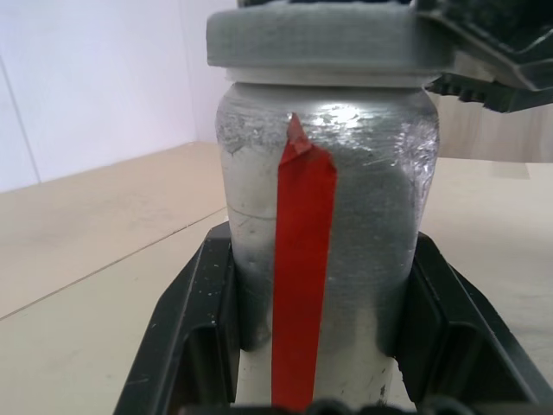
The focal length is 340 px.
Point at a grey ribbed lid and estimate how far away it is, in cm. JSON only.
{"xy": [358, 36], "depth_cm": 5.3}
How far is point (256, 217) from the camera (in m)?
0.063
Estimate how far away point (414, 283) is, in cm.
6.9
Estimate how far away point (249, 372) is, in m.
0.080
